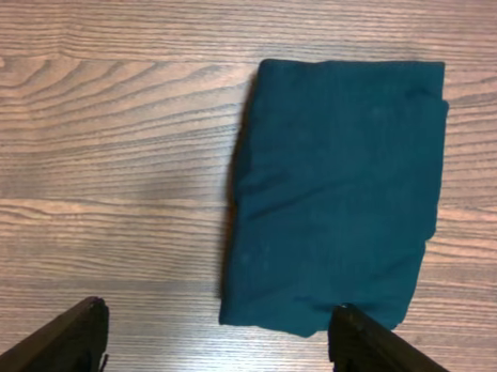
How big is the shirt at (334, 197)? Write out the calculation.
Physical span ~ 22.0 cm
Edge pixels: (322, 330), (348, 62)
Span in the image = sqrt((348 - 322)**2 + (330 - 62)**2) = 269 px
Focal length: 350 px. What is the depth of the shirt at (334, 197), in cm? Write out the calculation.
Depth = focal length * physical span / span in the image = 350 * 22.0 / 269 = 28.6 cm
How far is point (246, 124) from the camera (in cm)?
30.6
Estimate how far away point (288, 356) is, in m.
0.32
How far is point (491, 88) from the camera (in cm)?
31.2
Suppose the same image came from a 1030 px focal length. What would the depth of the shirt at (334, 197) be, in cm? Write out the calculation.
Depth = focal length * physical span / span in the image = 1030 * 22.0 / 269 = 84.2 cm
